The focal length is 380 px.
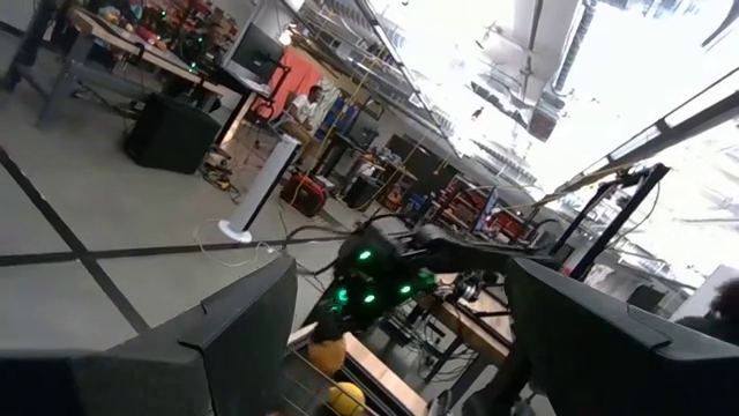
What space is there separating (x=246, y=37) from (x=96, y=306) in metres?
2.95

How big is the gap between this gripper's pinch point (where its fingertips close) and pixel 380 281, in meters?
0.45

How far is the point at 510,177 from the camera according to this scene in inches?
194.01

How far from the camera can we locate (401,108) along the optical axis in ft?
17.29

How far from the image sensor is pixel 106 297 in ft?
5.59

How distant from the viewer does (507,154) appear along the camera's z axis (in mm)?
4889

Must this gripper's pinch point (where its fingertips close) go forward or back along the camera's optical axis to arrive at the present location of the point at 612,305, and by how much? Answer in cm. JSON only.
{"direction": "back", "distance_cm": 3.5}

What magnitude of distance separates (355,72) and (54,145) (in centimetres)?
357.3

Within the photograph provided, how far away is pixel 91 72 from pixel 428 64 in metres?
3.69

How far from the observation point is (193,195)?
3223 mm

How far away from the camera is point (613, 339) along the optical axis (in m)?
0.07

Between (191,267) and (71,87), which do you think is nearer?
(191,267)

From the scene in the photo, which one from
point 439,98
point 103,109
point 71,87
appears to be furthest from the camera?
point 439,98

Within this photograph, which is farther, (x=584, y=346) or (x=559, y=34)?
(x=559, y=34)

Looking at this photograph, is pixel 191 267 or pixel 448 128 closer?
pixel 191 267

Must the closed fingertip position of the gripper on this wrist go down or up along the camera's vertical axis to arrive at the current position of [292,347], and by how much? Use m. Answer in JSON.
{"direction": "down", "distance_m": 0.246}

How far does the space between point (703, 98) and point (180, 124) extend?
3.54m

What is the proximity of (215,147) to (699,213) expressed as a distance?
540.7cm

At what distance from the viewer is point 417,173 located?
17.382ft

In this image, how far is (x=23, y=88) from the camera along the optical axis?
2999mm

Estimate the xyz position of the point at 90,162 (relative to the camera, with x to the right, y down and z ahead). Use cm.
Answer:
(-201.8, -35.1, 265.7)

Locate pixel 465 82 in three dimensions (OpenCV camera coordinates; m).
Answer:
(1.231, -1.682, 4.885)

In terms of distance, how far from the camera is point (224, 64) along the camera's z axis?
140.94 inches

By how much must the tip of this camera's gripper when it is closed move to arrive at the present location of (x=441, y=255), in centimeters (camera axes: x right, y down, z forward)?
(8.8, 4.4, 41.8)

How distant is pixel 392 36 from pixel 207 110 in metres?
2.58

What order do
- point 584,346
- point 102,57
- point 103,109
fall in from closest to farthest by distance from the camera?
point 584,346, point 102,57, point 103,109

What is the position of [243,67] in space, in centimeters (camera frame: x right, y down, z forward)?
(-130.1, -145.0, 376.2)
